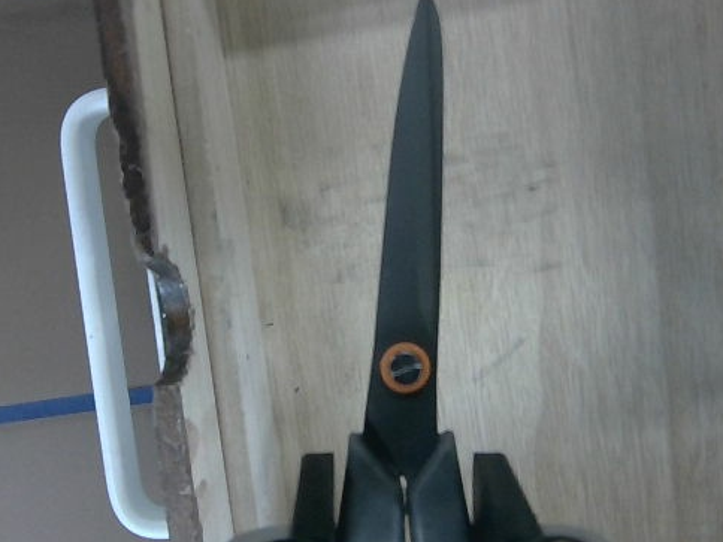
Query: what's the real distance the blades seen at 413,262 to the spot at pixel 360,339
Tell me briefly.
Result: Approximately 14.0 cm.
Query: Is the spot at pixel 26,39 nearer than 90 cm to the camera or not?
Result: yes
Query: Which one is closer to the lens, the blades seen at 413,262 or the spot at pixel 517,44, in this image? Answer in a sentence.
Result: It looks like the blades seen at 413,262 is nearer.
